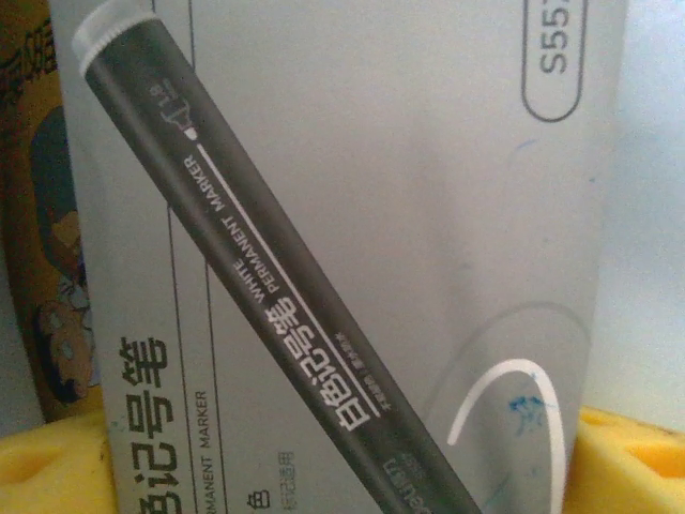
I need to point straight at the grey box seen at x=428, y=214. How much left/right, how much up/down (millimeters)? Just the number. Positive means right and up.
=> (12, 51)
